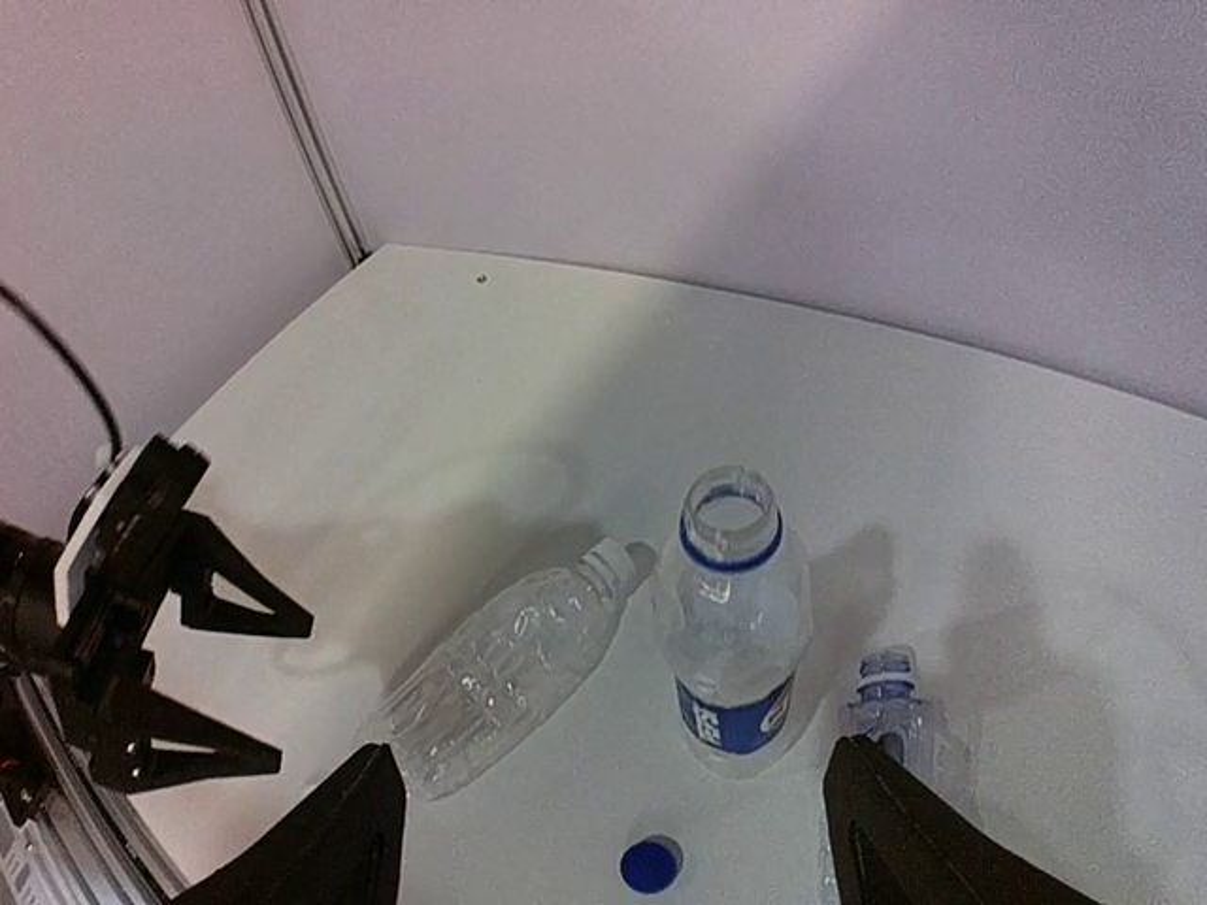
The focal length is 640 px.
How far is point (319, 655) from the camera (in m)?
0.43
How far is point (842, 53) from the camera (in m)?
0.41
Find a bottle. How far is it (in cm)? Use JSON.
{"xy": [517, 658], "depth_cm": 35.9}
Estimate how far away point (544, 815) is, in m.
0.33
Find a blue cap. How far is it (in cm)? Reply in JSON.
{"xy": [651, 862], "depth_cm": 29.7}
